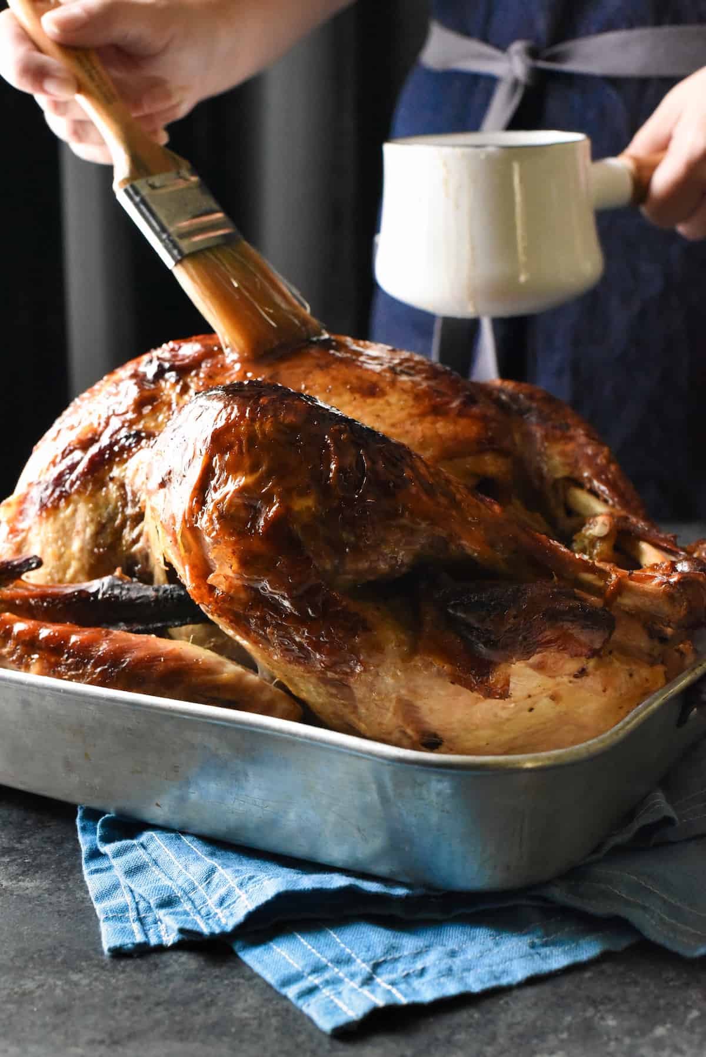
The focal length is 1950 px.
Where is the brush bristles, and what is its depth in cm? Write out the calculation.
Location: (245, 299)
Endpoints: (187, 256), (305, 340)
Size in the image = sqrt((305 - 187)^2 + (340 - 256)^2) = 145 px
Real size: about 5.4 cm
Depth = focal length * real size / size in the image = 1950 * 5.4 / 145 = 72.6 cm
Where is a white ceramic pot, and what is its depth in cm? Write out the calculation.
Location: (495, 220)
Endpoints: (378, 241), (634, 194)
Size in the image = sqrt((634 - 378)^2 + (241 - 194)^2) = 260 px
Real size: about 10.4 cm
Depth = focal length * real size / size in the image = 1950 * 10.4 / 260 = 78.0 cm
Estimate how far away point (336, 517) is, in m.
0.60
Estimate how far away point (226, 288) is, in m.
0.72
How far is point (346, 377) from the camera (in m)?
0.71
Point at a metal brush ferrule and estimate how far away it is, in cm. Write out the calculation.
Location: (177, 214)
Endpoints: (122, 187), (238, 239)
Size in the image = sqrt((238 - 122)^2 + (239 - 187)^2) = 127 px
Real size: about 4.8 cm
Depth = focal length * real size / size in the image = 1950 * 4.8 / 127 = 73.7 cm
